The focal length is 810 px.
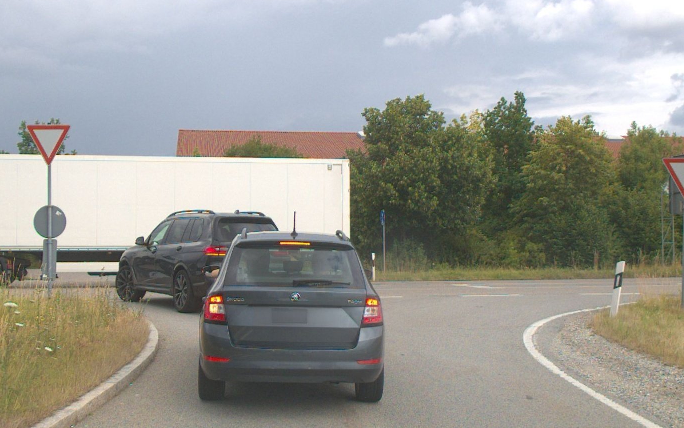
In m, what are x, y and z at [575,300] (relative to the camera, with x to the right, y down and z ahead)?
(5.02, 1.77, 17.51)

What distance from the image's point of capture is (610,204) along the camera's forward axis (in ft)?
141

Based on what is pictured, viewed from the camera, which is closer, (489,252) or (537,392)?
(537,392)

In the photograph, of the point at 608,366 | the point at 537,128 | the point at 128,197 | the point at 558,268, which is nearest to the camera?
the point at 608,366

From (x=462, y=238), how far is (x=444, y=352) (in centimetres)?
3355

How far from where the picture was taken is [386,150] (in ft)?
128

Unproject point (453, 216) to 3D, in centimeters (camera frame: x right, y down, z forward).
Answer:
(540, 13, 3946)

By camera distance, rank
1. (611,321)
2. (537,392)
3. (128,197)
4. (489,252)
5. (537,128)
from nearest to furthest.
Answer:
(537,392), (611,321), (128,197), (489,252), (537,128)

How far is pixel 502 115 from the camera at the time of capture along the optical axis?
4891cm

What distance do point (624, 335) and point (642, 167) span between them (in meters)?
35.4

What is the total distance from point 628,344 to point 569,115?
112ft

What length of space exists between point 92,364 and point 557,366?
204 inches

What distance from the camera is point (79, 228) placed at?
24.9 m

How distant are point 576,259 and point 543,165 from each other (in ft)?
17.6

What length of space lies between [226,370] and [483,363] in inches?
156

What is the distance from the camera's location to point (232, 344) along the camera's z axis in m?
6.43

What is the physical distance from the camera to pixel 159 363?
8.93 m

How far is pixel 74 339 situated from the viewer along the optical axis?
924cm

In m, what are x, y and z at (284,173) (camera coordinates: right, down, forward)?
(-1.88, -1.26, 26.23)

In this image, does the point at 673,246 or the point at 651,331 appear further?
the point at 673,246

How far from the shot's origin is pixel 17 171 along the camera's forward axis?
24683 millimetres

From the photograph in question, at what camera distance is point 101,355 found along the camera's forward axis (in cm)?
818
